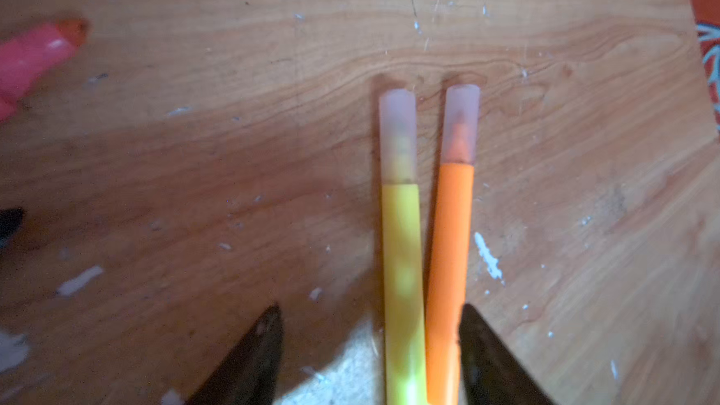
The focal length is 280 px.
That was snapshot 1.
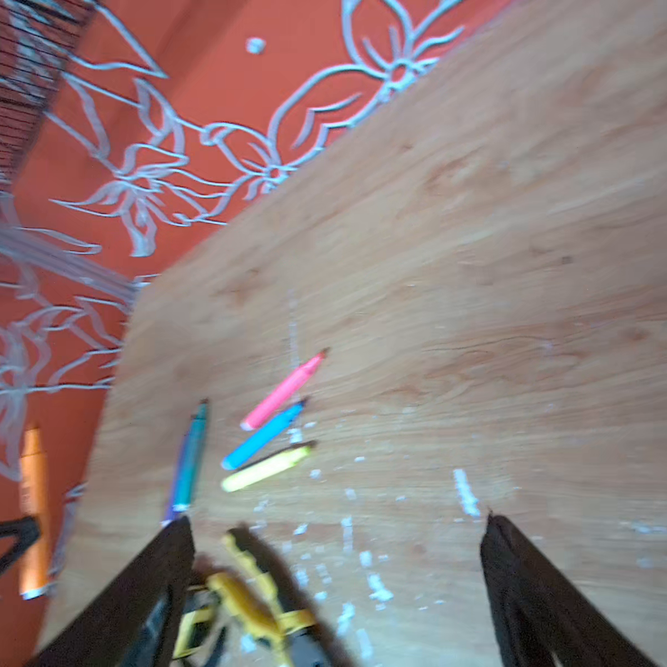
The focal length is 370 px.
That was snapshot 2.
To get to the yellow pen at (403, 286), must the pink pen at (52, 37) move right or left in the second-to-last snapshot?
Right
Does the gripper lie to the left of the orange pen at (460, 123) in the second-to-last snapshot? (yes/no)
Yes
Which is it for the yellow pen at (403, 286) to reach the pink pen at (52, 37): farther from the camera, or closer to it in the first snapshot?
Closer
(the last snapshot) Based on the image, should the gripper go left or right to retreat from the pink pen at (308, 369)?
Right
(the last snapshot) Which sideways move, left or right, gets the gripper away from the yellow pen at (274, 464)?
Right
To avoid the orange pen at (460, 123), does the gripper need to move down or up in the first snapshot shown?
Down
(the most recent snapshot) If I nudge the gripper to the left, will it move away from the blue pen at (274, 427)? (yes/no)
No
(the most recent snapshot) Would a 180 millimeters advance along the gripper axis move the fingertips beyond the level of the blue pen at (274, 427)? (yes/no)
No
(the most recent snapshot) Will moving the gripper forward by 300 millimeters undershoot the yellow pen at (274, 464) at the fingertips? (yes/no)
No
